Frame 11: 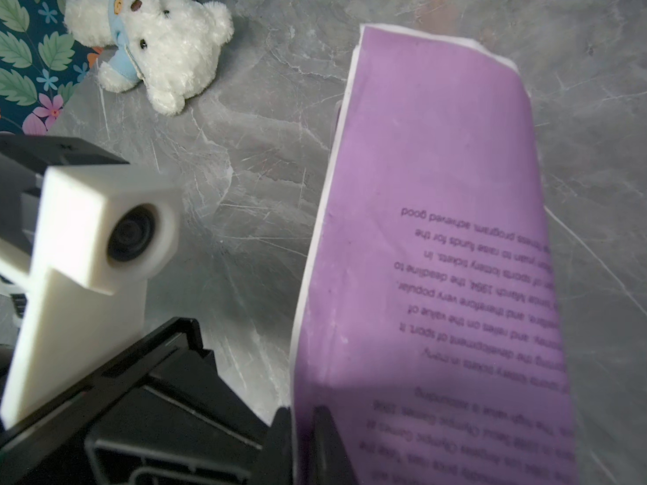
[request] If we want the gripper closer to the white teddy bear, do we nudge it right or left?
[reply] Left
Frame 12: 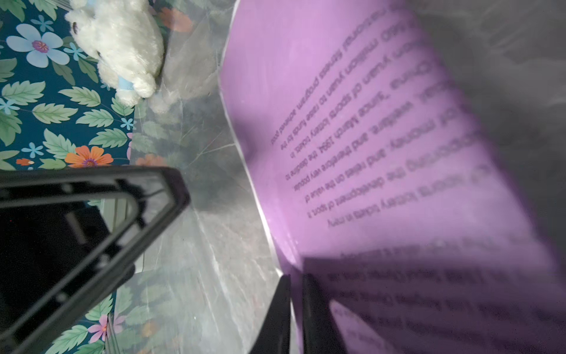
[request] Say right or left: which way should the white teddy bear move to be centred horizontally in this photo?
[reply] Right
